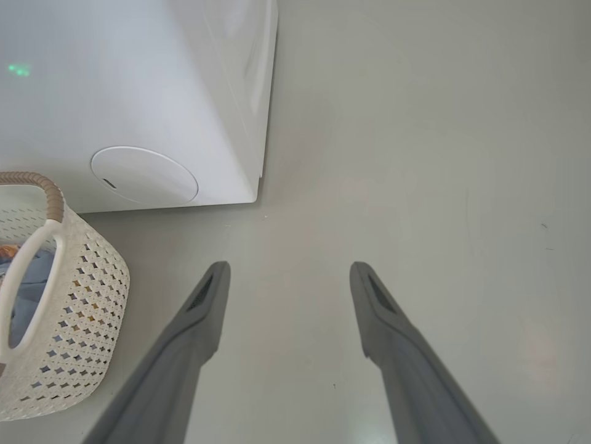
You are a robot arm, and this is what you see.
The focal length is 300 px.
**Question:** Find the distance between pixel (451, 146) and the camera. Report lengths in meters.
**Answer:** 0.369 m or so.

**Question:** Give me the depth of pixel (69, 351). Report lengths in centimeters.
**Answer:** Its depth is about 23.3 cm.

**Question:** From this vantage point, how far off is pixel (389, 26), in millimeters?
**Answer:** Looks like 500 mm.

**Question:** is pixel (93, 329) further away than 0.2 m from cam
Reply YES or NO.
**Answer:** YES

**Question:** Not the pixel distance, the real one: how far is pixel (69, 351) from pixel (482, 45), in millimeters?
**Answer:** Somewhere around 626 mm.

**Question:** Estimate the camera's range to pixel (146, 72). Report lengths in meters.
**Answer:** Maybe 0.191 m.

